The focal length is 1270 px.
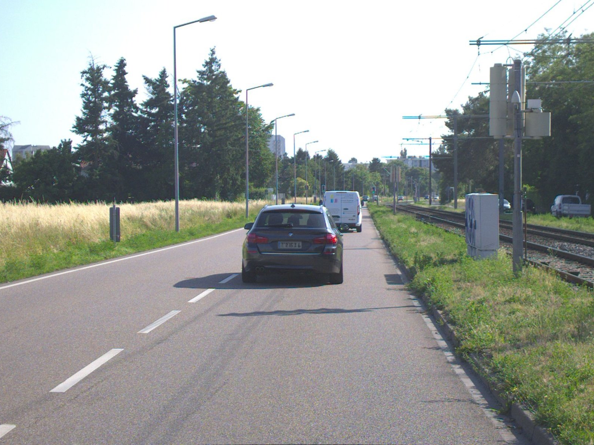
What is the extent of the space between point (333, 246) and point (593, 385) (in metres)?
13.1

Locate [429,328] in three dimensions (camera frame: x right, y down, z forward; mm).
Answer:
(1636, 1300, 15729)

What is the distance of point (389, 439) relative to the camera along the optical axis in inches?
328

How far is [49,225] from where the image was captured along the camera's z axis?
108 ft

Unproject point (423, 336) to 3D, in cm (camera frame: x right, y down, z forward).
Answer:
(146, 132, 1472)

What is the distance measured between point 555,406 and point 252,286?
1454 cm

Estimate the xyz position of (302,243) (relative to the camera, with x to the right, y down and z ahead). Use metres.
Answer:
(0.10, 0.36, 21.90)

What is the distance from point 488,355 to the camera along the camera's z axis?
39.1ft

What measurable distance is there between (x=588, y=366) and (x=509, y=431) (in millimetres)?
1028

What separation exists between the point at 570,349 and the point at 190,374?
337cm

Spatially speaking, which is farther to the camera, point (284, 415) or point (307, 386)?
point (307, 386)

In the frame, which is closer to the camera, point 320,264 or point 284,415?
point 284,415

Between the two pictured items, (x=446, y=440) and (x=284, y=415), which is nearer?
(x=446, y=440)

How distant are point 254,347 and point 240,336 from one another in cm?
100

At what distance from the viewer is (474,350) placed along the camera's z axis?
12225mm

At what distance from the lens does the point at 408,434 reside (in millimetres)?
8532

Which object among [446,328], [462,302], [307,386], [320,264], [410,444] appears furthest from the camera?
[320,264]

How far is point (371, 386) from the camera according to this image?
35.5 feet

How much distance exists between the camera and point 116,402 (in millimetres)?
9868

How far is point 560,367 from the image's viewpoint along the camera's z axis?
32.9ft

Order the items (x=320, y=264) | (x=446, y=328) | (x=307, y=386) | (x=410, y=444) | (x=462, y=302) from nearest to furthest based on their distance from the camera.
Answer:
(x=410, y=444) < (x=307, y=386) < (x=446, y=328) < (x=462, y=302) < (x=320, y=264)

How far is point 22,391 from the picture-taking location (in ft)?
33.6

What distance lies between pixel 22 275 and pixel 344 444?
1684 centimetres
